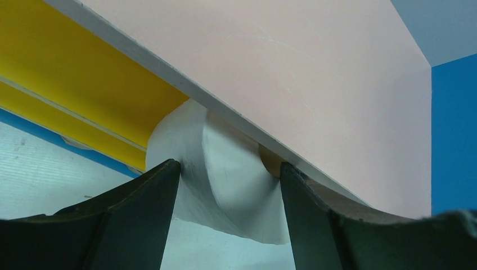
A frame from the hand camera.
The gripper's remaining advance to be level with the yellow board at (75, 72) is 6.9 cm.
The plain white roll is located 2.8 cm from the end effector's fingertips.
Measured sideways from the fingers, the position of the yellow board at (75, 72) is 11.7 cm to the left.
